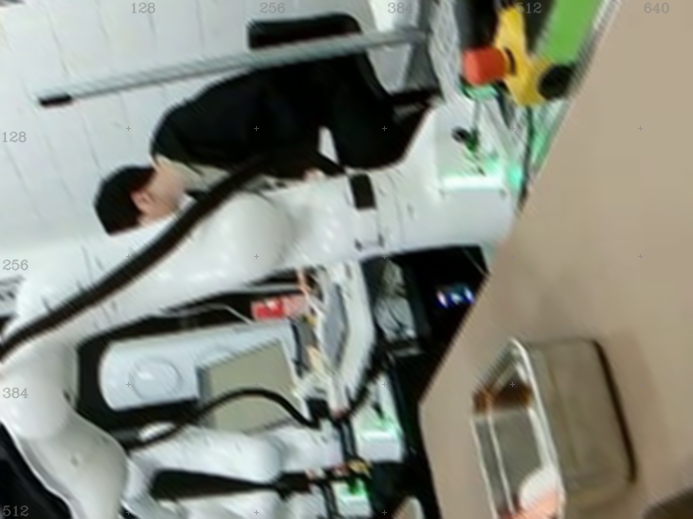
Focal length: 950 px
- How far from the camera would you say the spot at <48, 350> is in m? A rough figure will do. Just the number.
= 1.11
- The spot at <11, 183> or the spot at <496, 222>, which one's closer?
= spot at <496, 222>
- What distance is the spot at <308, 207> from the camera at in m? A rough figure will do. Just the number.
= 1.16
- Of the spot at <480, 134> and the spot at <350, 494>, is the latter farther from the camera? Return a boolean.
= True
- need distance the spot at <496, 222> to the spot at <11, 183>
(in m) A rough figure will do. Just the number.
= 3.62
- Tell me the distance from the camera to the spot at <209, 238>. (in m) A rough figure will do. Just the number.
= 1.07
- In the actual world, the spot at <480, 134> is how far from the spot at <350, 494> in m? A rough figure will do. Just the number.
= 1.98
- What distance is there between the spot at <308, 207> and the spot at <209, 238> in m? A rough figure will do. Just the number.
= 0.15
